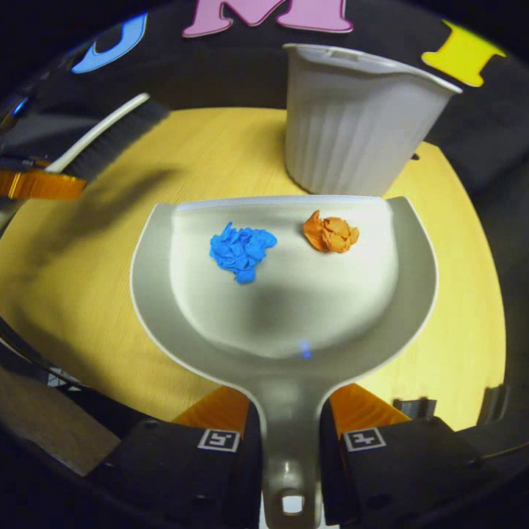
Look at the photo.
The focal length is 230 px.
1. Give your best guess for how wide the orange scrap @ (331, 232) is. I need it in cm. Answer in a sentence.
Edge to edge, the orange scrap @ (331, 232) spans 4 cm.
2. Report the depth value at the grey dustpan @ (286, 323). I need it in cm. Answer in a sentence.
Along the camera's viewing axis, the grey dustpan @ (286, 323) is 16 cm out.
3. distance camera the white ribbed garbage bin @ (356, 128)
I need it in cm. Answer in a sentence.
From the viewpoint of this photo, the white ribbed garbage bin @ (356, 128) is 19 cm away.
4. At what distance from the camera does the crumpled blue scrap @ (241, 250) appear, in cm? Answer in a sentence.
The crumpled blue scrap @ (241, 250) sits 18 cm from the camera.
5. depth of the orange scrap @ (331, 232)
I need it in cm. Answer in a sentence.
The orange scrap @ (331, 232) appears at a camera distance of 17 cm.
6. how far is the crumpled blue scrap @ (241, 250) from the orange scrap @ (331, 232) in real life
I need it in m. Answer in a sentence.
The actual distance between the orange scrap @ (331, 232) and the crumpled blue scrap @ (241, 250) is close to 0.07 m.
